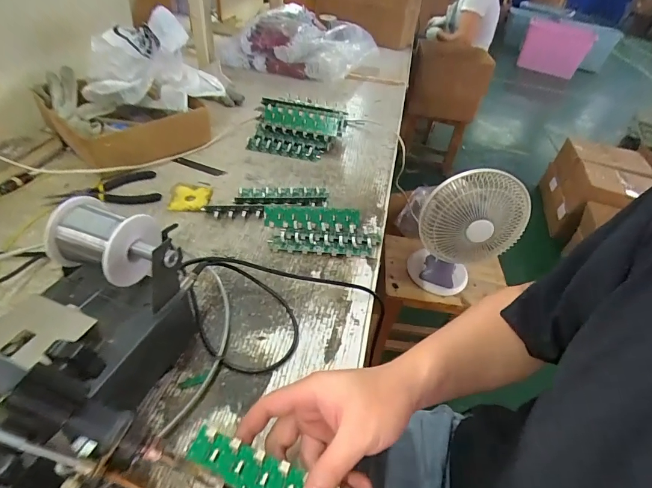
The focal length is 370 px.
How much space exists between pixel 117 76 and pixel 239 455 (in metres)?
0.625

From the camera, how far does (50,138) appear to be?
0.591 metres

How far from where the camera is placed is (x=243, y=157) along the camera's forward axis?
651 millimetres

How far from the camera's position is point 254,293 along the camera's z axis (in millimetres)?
439

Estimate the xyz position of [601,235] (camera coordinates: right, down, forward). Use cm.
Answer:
(22.7, -0.7, 30.4)

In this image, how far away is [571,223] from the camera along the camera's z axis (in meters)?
1.543

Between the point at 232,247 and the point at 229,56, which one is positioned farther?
the point at 229,56

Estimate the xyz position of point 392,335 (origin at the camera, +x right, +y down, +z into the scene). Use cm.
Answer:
(19.7, 27.0, 109.4)

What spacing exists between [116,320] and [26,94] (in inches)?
18.92

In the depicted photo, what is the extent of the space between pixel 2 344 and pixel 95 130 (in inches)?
18.58

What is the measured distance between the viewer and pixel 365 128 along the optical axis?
2.493 ft

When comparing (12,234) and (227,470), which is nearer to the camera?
(227,470)

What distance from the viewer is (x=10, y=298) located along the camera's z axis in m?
0.399

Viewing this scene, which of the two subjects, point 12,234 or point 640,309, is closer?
point 640,309

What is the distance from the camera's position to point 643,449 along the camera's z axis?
23.3 cm

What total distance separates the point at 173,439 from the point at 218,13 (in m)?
1.330

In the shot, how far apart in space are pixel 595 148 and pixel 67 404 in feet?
6.438

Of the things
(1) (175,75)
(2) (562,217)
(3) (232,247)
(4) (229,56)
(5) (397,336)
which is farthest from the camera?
(2) (562,217)

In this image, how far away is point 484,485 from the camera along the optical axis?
1.242 ft

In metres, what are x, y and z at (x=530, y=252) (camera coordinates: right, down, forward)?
(0.923, 0.039, 1.663)

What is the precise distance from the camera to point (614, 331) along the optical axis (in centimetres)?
26.8

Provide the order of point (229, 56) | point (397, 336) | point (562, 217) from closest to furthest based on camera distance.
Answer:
1. point (229, 56)
2. point (397, 336)
3. point (562, 217)

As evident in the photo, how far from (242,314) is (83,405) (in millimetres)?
219
